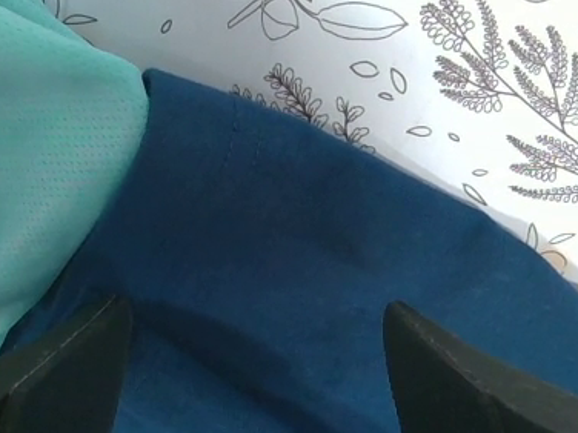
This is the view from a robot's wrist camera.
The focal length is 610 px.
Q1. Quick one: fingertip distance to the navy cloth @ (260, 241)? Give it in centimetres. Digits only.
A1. 1.8

